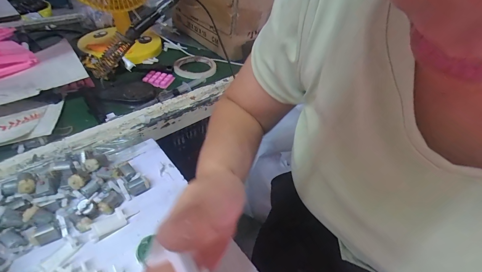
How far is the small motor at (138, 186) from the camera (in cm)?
35.4
